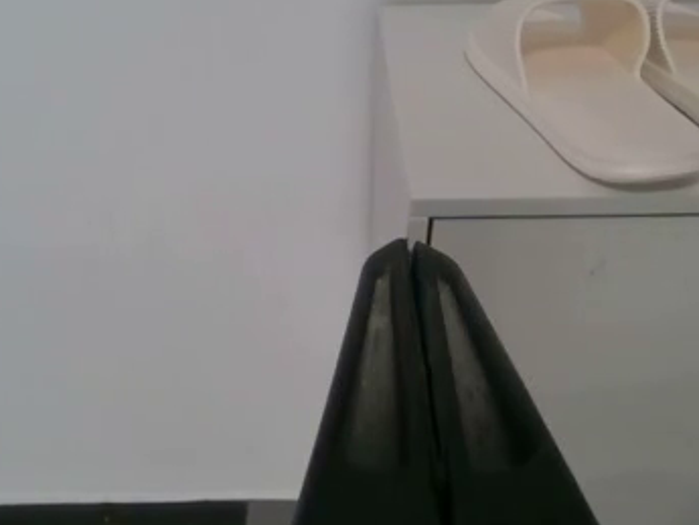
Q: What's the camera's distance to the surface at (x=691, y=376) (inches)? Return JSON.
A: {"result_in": 12.5}
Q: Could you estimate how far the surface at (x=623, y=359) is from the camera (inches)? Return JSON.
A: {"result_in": 12.0}
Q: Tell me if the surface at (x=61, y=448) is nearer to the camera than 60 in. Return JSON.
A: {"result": true}
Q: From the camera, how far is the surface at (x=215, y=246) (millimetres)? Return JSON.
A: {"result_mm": 553}
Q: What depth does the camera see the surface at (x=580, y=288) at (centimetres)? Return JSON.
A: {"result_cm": 27.7}
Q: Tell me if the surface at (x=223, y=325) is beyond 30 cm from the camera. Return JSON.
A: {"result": true}
